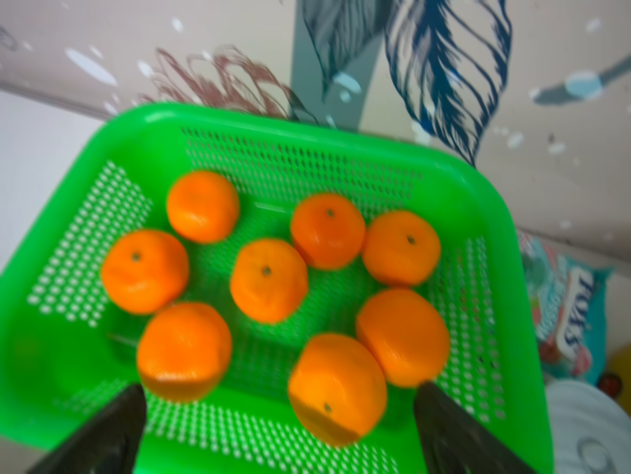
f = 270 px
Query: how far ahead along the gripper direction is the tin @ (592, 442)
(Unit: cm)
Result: About 5.3 cm, forward only.
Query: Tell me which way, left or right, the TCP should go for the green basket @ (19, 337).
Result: Left, I think.
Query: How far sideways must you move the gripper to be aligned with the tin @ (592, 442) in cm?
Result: Estimate: 22.2 cm right.
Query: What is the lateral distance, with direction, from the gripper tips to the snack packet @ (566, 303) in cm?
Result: Probably 27.9 cm right.
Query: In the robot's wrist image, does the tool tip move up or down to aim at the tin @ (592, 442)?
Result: Down in the wrist-cam view.
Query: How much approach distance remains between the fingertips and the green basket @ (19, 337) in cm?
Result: About 8.0 cm, forward only.
